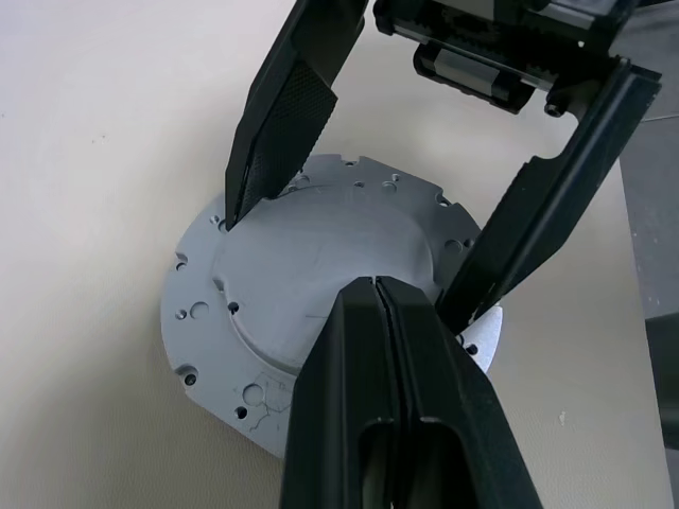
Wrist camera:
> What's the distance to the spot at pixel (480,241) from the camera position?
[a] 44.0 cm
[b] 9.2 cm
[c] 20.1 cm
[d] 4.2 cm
b
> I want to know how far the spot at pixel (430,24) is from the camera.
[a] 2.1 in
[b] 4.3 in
b
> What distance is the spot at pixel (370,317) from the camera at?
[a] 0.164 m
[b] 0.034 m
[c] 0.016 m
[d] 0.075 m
d
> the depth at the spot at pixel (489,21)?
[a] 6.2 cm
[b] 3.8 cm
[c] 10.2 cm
c
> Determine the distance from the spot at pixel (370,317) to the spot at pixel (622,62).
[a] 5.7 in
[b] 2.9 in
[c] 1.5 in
b
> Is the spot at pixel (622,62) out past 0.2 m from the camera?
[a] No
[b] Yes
a
